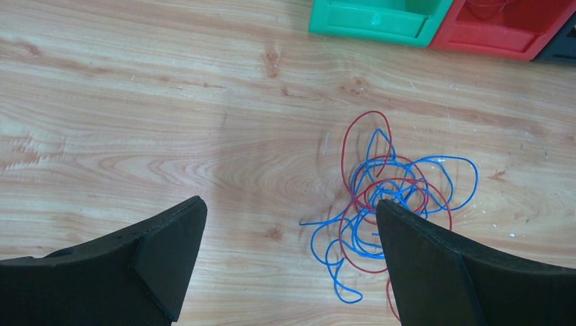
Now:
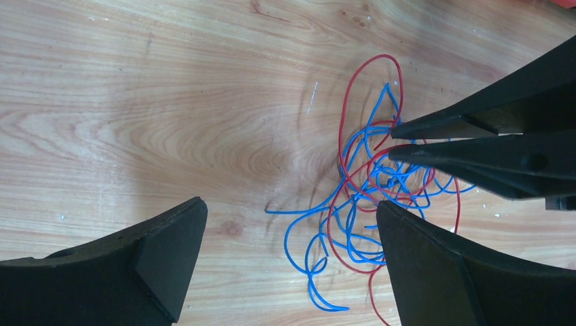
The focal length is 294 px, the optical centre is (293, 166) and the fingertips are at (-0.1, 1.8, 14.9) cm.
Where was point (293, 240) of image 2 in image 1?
[320, 245]
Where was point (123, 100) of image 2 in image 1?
[210, 151]
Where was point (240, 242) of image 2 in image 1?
[281, 244]
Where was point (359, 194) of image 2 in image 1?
[367, 210]
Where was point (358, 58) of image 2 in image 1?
[357, 114]
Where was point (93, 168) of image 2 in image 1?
[193, 191]
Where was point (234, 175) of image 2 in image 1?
[275, 196]
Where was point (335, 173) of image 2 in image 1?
[347, 195]
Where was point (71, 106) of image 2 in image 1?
[184, 156]
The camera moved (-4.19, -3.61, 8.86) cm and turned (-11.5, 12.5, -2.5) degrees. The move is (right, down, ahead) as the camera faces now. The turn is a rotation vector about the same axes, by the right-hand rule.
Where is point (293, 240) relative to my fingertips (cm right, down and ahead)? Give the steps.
In image 1: (320, 245)
Lens distortion: small
Corrected for the turn = (320, 245) rotated by (11.5, -12.5, 2.5) degrees = (253, 184)
Disparity in y = 184 − 240 = -56 px
Pixels from centre = 184 − 166 = 18 px
Depth = (focal length × move down − pixels from centre × move ahead) / disparity = (294 × (-3.61) − 18 × 8.86) / (-56) = (-1061.34 − 159.48) / (-56) = -1220.82 / (-56) = 21.8 cm
Right of the camera = (x − centre x) × depth / focal length = (293 − 293) × 21.8 / 294 = 0.0 cm
Down from the camera = (y − centre y) × depth / focal length = (240 − 166) × 21.8 / 294 = 5.5 cm
From the fingertips = (right, down, depth) − fingertips = (0.0, 5.5, 21.8) − (-0.1, 1.8, 14.9) = (0.1, 3.7, 6.9) cm
Between the fingers? no
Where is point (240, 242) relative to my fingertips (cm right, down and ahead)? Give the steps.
In image 1: (281, 244)
Lens distortion: small
Corrected for the turn = (281, 244) rotated by (11.5, -12.5, 2.5) degrees = (214, 183)
Disparity in y = 183 − 242 = -59 px
Pixels from centre = 183 − 166 = 17 px
Depth = (focal length × move down − pixels from centre × move ahead) / disparity = (294 × (-3.61) − 17 × 8.86) / (-59) = (-1061.34 − 150.62) / (-59) = -1211.96 / (-59) = 20.5 cm
Right of the camera = (x − centre x) × depth / focal length = (240 − 293) × 20.5 / 294 = -3.7 cm
Down from the camera = (y − centre y) × depth / focal length = (242 − 166) × 20.5 / 294 = 5.3 cm
From the fingertips = (right, down, depth) − fingertips = (-3.7, 5.3, 20.5) − (-0.1, 1.8, 14.9) = (-3.6, 3.5, 5.6) cm
Between the fingers? no
